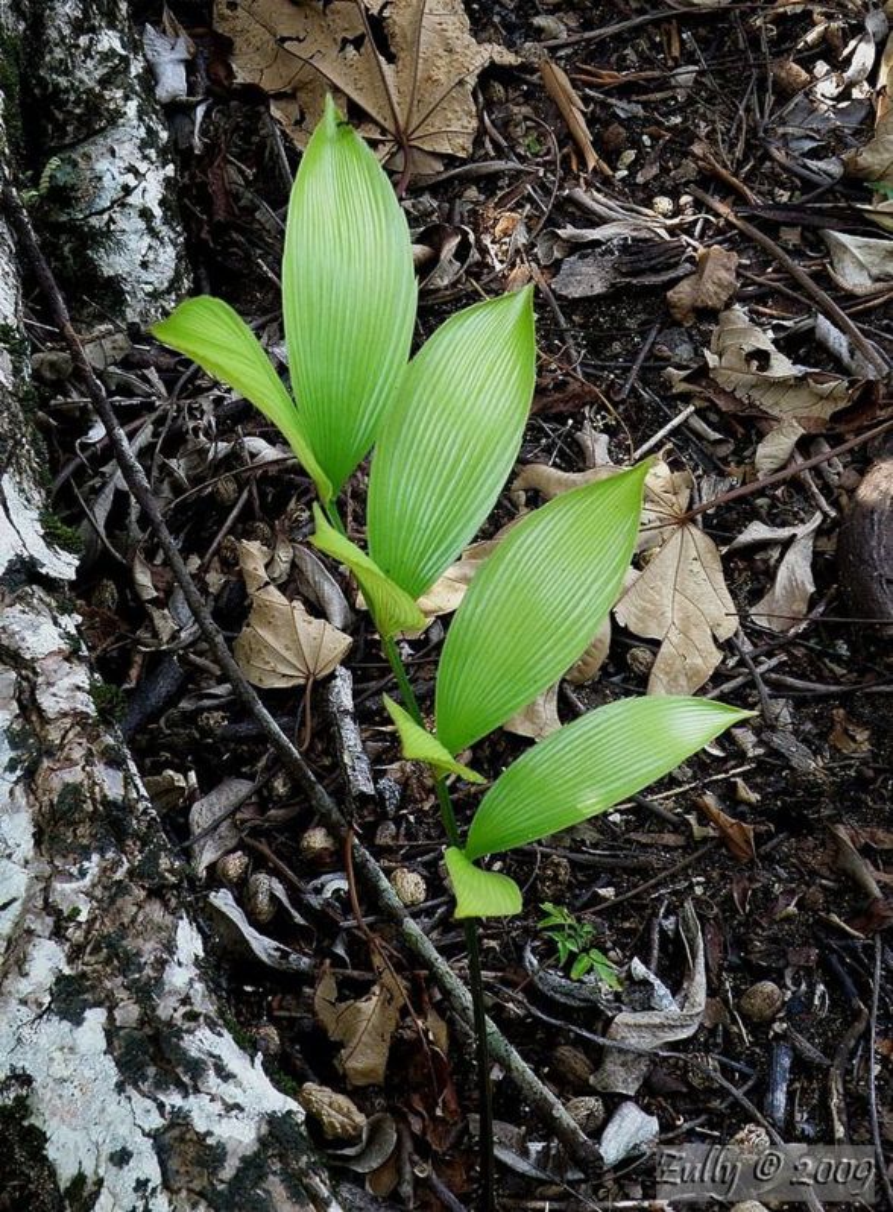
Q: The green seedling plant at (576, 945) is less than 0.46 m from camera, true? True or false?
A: false
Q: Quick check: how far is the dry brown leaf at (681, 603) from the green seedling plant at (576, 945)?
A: 0.158 m
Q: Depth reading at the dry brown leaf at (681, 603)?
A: 0.698 m
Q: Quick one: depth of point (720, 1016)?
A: 0.618 m
